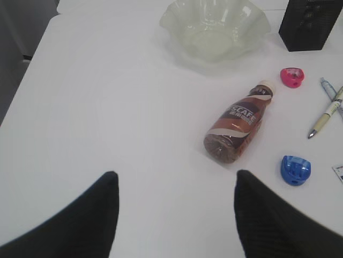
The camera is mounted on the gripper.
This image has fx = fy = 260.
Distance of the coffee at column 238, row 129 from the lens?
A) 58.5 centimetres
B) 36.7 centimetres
B
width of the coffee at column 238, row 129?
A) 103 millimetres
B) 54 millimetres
B
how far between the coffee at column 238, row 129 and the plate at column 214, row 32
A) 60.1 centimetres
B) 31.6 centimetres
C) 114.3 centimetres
B
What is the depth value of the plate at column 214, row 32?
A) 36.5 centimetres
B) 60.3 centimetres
B
